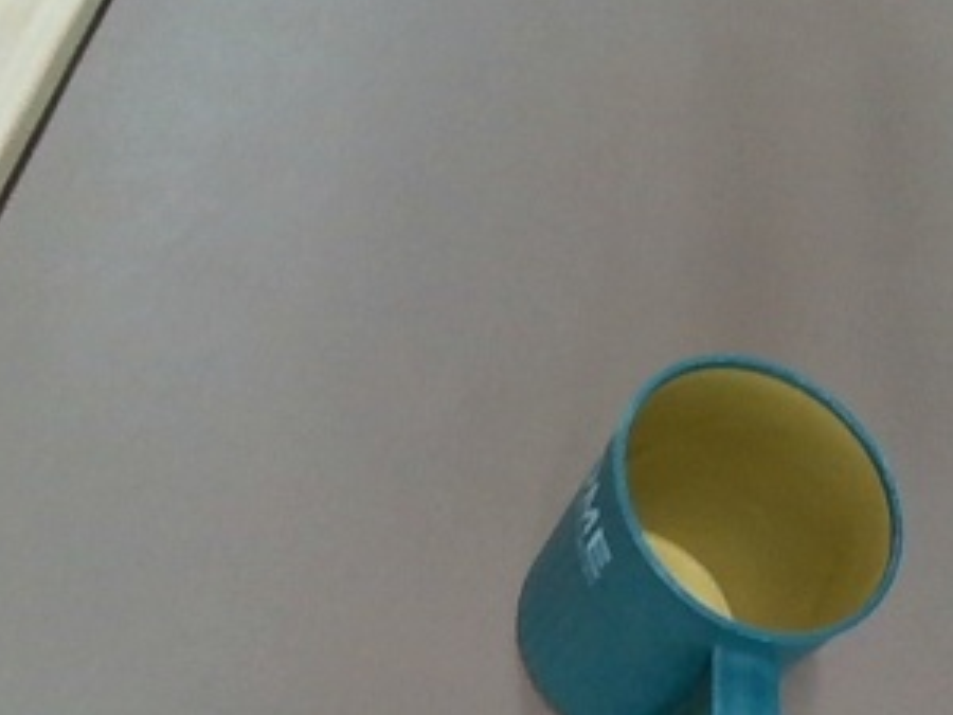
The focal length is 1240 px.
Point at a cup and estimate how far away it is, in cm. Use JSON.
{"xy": [732, 535], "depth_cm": 37.0}
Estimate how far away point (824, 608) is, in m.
0.329
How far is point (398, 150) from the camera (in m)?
0.446
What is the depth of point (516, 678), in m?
0.360
